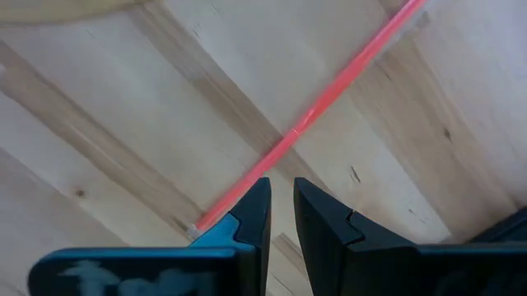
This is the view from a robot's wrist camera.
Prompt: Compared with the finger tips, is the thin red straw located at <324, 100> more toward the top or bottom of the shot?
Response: top

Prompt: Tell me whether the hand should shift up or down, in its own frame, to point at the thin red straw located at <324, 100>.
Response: up

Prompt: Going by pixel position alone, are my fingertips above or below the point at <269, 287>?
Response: above

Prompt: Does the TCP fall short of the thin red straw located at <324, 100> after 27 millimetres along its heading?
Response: yes

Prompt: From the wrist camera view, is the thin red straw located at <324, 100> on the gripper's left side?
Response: no

